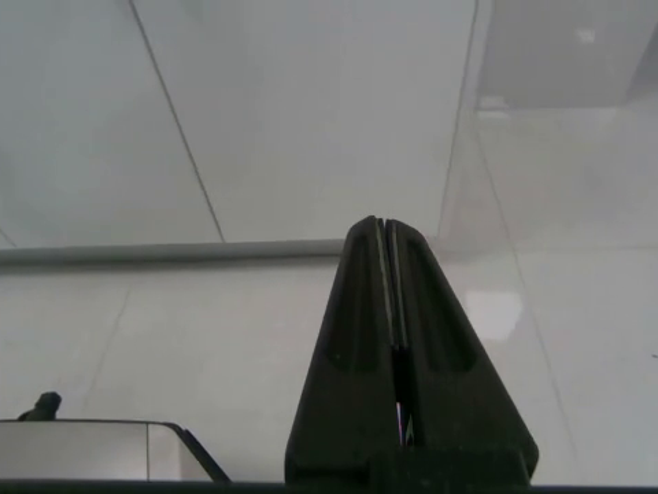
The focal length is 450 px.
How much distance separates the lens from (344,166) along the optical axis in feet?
2.391

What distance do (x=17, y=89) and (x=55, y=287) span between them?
44.5 cm

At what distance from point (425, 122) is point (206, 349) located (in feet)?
1.748

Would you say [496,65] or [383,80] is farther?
[496,65]

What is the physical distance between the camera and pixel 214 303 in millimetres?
869

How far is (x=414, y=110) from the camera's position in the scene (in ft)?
2.113

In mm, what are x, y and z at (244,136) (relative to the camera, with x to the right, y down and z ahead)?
(-124, -165, 684)

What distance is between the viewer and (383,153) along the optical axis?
70.5 cm

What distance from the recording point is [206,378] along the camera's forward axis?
77.2 cm

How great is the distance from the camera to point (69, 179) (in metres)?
0.745

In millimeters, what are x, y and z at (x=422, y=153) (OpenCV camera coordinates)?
(150, -147, 705)

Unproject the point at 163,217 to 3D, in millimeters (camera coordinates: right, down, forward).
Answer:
(-292, -52, 820)

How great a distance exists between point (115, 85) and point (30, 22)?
0.354ft

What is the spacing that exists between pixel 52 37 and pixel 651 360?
3.297 feet

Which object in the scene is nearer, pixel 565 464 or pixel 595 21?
pixel 565 464

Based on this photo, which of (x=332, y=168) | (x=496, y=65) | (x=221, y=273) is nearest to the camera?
(x=332, y=168)

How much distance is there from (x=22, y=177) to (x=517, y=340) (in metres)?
0.864

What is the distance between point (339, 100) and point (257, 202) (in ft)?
0.807

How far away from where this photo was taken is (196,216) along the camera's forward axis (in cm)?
81.9

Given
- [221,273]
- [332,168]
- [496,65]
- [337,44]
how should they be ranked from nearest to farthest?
[337,44] < [332,168] < [221,273] < [496,65]

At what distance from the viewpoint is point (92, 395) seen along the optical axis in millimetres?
773

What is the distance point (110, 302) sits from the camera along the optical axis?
35.25 inches

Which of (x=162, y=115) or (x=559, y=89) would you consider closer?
(x=162, y=115)
